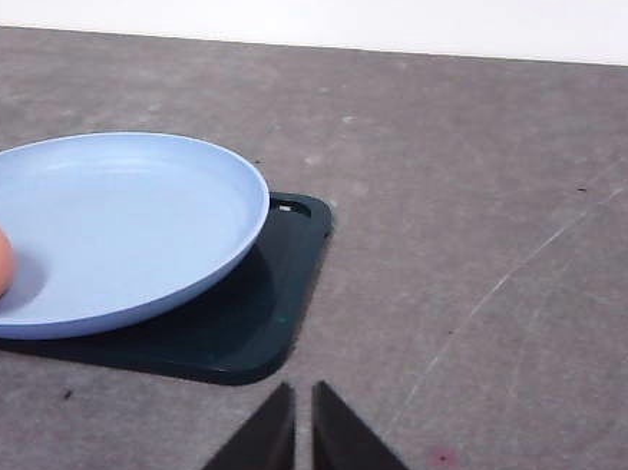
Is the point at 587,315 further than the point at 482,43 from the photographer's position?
No

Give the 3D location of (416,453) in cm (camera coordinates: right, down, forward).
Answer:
(4.1, 8.7, 25.7)

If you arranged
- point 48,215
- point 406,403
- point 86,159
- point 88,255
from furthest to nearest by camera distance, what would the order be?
point 86,159, point 48,215, point 88,255, point 406,403

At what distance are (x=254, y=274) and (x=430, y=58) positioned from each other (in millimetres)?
431

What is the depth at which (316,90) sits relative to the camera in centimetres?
60.0

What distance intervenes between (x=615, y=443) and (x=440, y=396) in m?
0.070

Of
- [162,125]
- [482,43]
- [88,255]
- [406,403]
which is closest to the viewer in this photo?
[406,403]

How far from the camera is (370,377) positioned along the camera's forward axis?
0.957ft

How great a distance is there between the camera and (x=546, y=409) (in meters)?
0.279

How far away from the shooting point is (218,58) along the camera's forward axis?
67.7 centimetres

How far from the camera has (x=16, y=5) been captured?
747mm

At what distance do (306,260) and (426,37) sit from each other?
0.426m

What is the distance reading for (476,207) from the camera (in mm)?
425

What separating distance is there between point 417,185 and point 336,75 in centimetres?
23.3

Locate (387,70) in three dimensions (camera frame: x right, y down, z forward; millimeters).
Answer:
(74, -164, 652)

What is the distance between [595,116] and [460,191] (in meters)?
0.195

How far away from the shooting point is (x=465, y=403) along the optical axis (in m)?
0.280

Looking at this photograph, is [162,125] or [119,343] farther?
[162,125]

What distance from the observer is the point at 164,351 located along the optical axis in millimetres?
292

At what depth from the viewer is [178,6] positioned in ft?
2.362

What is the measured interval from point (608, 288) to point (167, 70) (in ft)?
1.499

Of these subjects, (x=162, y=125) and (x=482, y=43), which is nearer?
(x=162, y=125)

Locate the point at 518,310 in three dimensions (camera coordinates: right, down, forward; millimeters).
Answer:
(105, 39, 335)
